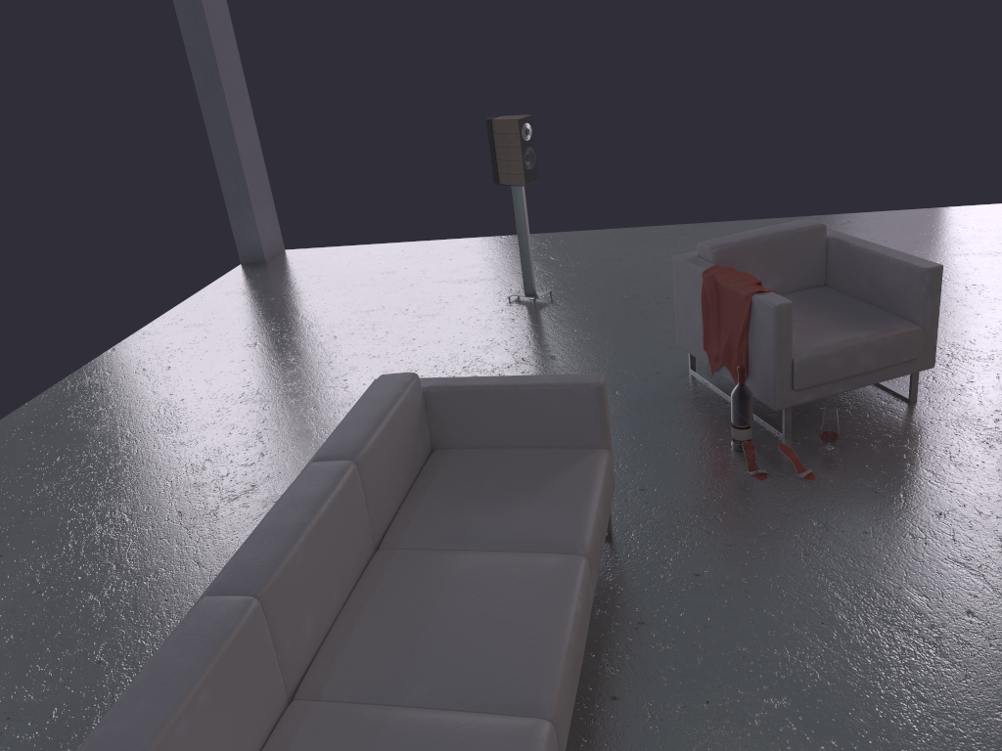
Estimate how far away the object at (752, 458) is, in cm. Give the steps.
Endpoints: (743, 441), (762, 480)
Physical size ≈ 20.3 cm
Size in the image = √((762 - 743)² + (480 - 441)²) = 43 px
Focal length ≈ 870 px
Depth = focal length × physical size / size in the image = 870 × 20.3 / 43 = 410.7 cm
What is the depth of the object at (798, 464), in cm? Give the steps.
Endpoints: (779, 444), (812, 481)
Physical size ≈ 23.0 cm
Size in the image = √((812 - 779)² + (481 - 444)²) = 50 px
Depth = focal length × physical size / size in the image = 870 × 23.0 / 50 = 400.2 cm
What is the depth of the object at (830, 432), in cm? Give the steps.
Endpoints: (829, 406), (829, 453)
Physical size ≈ 22.5 cm
Size in the image = 453 - 406 = 47 px
Depth = focal length × physical size / size in the image = 870 × 22.5 / 47 = 416.5 cm
